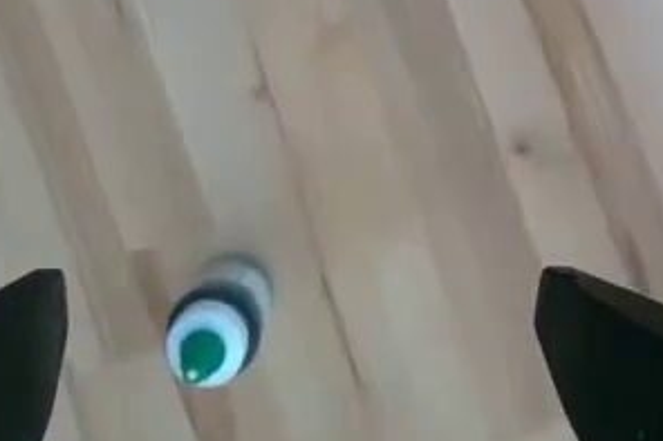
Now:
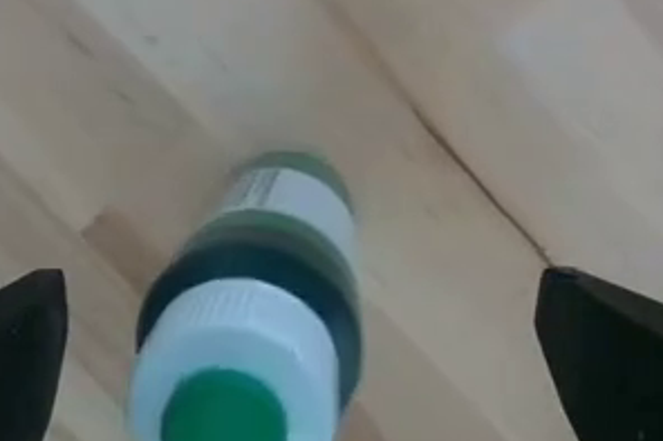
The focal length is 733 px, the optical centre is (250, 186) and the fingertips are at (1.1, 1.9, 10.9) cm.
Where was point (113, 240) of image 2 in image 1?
[143, 264]
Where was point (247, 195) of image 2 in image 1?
[233, 274]
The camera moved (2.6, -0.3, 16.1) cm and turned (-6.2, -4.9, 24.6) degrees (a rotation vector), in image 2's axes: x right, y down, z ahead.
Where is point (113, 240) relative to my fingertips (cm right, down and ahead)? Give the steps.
Match in image 1: (143, 264)
Lens distortion: small
With the camera's turn undone = (143, 264) rotated by (6.2, 4.9, -24.6) degrees = (230, 210)
Parallax in x = 230 - 113 = 117 px
Pixels from centre = 230 - 250 = -20 px
Depth = (focal length × move right - pixels from centre × move ahead) / parallax = (733 × 2.6 - (-20) × 16.1) / 117 = (1905.8 - (-322)) / 117 = 2227.8 / 117 = 19.0 cm
Right of the camera = (x - centre x) × depth / focal length = (113 - 250) × 19.0 / 733 = -3.6 cm
Down from the camera = (y - centre y) × depth / focal length = (240 - 186) × 19.0 / 733 = 1.4 cm
From the fingertips = (right, down, depth) - fingertips = (-3.6, 1.4, 19.0) - (1.1, 1.9, 10.9) = (-4.7, -0.5, 8.1) cm
Would the fingertips close on that exact spot? no
